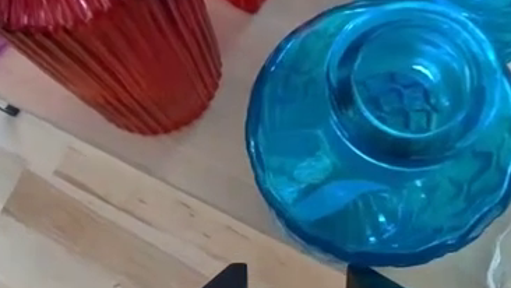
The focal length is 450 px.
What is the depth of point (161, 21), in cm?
12.6
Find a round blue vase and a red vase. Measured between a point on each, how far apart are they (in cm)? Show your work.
Round blue vase: pixel (386, 127), depth ≈ 9.4 cm
Red vase: pixel (97, 11), depth ≈ 10.8 cm
Gap in the image plane ≈ 7.2 cm
Depth gap = 10.8 − 9.4 = 1.4 cm
Straight-line distance = √(gap in the image plane² + depth gap²) = √(7.2² + 1.4²) = 7.3 cm
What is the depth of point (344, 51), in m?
0.095
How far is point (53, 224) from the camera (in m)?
0.339
